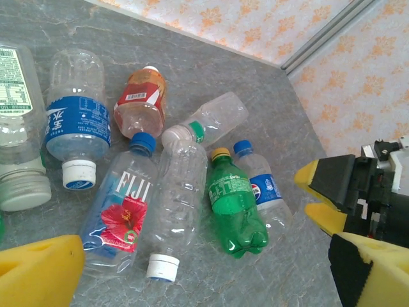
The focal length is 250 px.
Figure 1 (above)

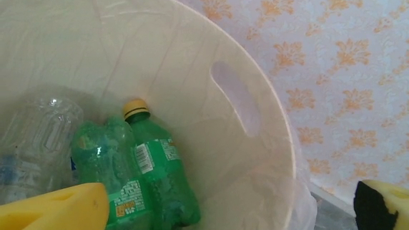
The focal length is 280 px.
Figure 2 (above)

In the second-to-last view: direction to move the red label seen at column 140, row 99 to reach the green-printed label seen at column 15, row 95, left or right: left
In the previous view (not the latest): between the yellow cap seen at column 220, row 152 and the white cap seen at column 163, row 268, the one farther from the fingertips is the yellow cap.
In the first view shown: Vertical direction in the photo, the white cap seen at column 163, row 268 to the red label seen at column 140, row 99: up.
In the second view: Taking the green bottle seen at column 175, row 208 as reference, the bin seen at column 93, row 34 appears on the left side in the photo.
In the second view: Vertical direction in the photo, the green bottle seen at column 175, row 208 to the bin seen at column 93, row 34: up.
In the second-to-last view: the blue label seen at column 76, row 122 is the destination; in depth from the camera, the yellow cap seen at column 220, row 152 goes closer
